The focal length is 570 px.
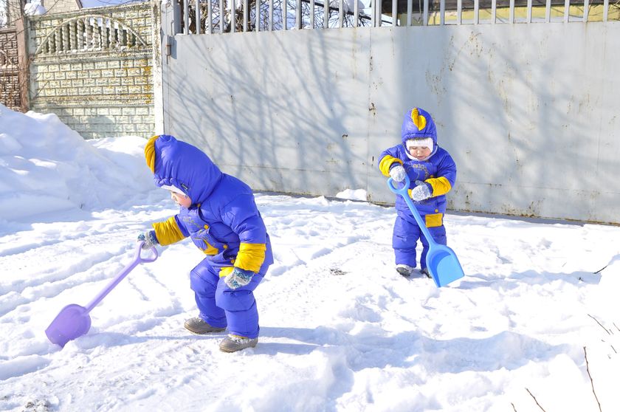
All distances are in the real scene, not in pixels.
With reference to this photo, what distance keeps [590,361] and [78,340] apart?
8.38 feet

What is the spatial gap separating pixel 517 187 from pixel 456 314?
3.44 meters

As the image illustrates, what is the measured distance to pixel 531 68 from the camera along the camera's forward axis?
20.6ft

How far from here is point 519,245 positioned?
517 centimetres

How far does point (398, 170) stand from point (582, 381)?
2.12 metres

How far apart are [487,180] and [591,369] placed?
4.43 m

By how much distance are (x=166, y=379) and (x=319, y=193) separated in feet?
16.8

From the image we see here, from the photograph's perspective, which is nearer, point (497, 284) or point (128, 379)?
point (128, 379)

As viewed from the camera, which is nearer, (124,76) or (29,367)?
(29,367)

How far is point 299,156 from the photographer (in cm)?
767

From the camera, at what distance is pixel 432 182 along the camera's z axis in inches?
164

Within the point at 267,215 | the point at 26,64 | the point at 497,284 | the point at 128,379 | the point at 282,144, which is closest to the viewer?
the point at 128,379

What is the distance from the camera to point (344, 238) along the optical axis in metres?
5.39

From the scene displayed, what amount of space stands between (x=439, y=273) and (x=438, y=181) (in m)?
0.68

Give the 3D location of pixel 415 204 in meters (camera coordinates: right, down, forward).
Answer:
(0.81, -0.01, 4.33)

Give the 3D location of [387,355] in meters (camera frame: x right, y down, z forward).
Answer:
(0.40, 0.77, 2.91)

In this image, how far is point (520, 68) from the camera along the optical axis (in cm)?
631

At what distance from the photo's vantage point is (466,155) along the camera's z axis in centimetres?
669

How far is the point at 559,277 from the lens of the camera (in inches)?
167

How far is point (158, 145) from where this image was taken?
113 inches

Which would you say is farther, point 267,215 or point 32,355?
point 267,215

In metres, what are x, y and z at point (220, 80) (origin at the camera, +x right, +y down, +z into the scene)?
(-1.27, -1.78, 8.02)

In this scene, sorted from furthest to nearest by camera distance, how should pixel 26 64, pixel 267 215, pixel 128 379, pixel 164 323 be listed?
pixel 26 64
pixel 267 215
pixel 164 323
pixel 128 379
